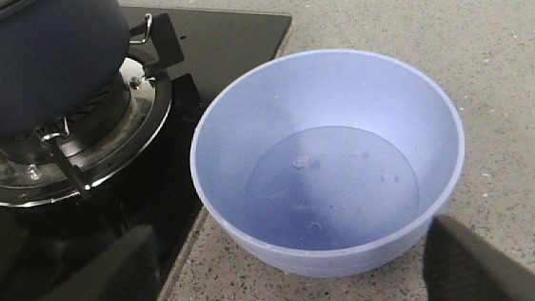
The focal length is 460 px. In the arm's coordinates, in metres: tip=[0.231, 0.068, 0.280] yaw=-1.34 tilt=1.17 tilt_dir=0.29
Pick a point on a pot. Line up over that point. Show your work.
Pot: at (55, 23)
Going straight down, the gripper lands: below the picture
Error right in the picture ≈ -0.137 m
Error up in the picture ≈ 0.176 m
Picture right, in the arm's axes = (cos(yaw), sin(yaw)) = (cos(-1.34), sin(-1.34)) = (0.229, -0.973)
Picture up, in the arm's axes = (-sin(yaw), cos(yaw)) = (0.973, 0.229)
Move = error right × picture right + error up × picture up = -0.137 × (0.229, -0.973) + 0.176 × (0.973, 0.229) = (0.140, 0.174) m
Goal = tip + move = (0.231, 0.068) + (0.140, 0.174) = (0.371, 0.242) m
Length of the move = √(0.140² + 0.174²) = 0.223 m
Lined up before moving (within 0.02 m)? 0.223 ≥ 0.02, so no
